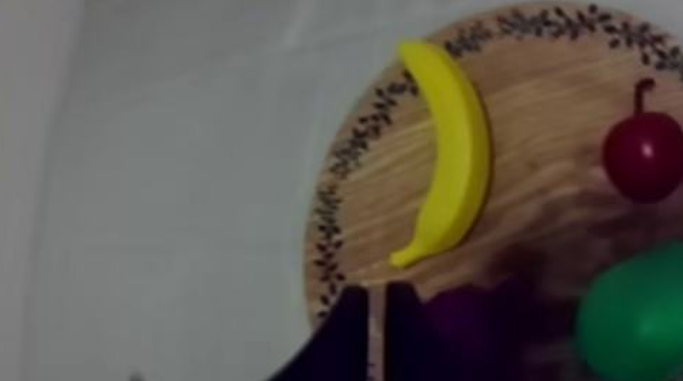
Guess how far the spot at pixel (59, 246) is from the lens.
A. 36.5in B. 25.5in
B
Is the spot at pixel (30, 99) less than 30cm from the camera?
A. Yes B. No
B
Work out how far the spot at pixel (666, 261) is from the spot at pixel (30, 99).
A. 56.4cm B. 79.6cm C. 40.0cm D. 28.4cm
B
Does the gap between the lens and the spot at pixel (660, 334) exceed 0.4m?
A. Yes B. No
B
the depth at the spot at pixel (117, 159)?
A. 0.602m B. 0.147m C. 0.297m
A
